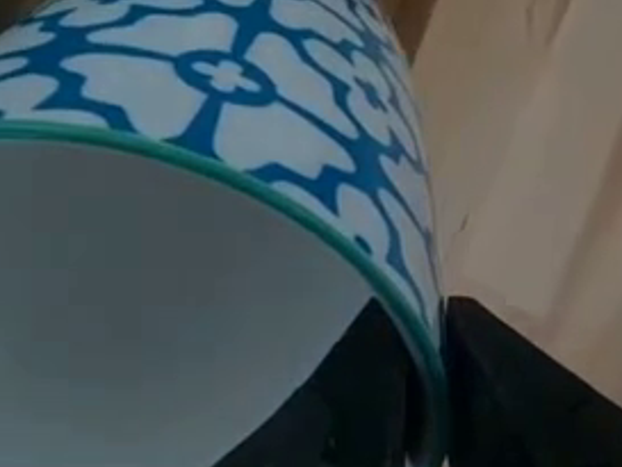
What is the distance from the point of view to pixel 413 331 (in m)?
0.085

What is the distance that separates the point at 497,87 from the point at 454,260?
0.207 ft

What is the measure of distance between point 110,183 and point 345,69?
51 millimetres

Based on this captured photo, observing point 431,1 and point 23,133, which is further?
point 431,1

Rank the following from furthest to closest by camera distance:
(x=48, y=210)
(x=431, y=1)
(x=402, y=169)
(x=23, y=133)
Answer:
(x=431, y=1) > (x=48, y=210) > (x=402, y=169) > (x=23, y=133)

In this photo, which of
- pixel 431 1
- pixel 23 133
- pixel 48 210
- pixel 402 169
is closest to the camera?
pixel 23 133

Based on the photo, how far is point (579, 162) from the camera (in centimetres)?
26.8

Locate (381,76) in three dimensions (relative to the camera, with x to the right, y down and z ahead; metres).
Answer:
(0.011, -0.025, 0.114)

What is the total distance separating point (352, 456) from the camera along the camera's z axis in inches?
2.46

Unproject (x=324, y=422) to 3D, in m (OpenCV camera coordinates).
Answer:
(0.001, 0.017, 0.069)

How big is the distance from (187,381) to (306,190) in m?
0.067

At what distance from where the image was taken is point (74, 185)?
0.423ft

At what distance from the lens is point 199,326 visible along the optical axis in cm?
13.6

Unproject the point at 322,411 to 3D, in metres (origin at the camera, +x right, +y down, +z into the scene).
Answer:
(0.001, 0.017, 0.071)

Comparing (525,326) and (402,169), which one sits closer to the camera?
(402,169)

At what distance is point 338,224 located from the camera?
0.078m

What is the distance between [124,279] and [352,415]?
7.5 cm

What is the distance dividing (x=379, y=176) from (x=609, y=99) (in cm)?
21.5

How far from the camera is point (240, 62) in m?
0.091

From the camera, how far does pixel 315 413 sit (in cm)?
7.1

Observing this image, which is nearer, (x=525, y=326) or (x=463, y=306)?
(x=463, y=306)

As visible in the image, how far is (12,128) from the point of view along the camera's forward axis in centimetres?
7.6
